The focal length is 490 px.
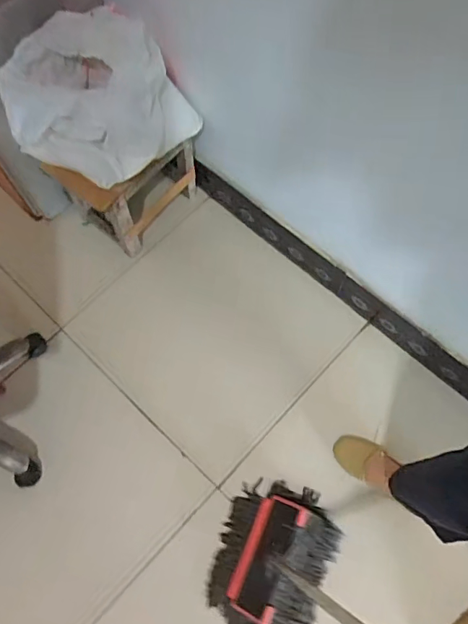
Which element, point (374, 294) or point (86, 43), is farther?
point (374, 294)

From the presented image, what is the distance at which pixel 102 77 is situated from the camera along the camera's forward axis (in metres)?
1.049

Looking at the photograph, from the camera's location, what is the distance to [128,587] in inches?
44.75

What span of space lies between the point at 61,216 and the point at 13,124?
439 millimetres

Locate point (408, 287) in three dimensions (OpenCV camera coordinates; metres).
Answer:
(0.419, -0.059, 1.182)

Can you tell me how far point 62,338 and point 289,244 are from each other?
0.713 meters

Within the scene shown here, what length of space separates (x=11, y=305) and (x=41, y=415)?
35.1 centimetres

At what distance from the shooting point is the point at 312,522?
1138 millimetres

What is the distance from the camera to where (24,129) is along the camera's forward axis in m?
1.109

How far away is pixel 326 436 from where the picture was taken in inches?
52.43

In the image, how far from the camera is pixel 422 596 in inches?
46.04

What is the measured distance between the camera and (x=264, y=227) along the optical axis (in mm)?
1492

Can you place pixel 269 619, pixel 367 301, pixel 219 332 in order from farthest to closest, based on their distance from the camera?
pixel 219 332, pixel 367 301, pixel 269 619

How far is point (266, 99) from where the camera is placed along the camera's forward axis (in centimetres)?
121.5

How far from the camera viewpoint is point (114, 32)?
97.7 centimetres

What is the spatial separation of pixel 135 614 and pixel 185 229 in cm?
106.7

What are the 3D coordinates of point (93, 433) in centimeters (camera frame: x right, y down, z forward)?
(-37.4, 32.3, 129.2)

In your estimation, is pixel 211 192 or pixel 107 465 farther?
pixel 211 192

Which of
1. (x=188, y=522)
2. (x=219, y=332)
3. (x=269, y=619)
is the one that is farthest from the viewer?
(x=219, y=332)

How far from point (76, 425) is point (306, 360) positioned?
2.228 ft

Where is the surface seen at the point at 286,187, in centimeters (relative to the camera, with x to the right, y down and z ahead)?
(13.8, -33.0, 130.0)

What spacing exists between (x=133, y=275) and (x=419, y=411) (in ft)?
3.041
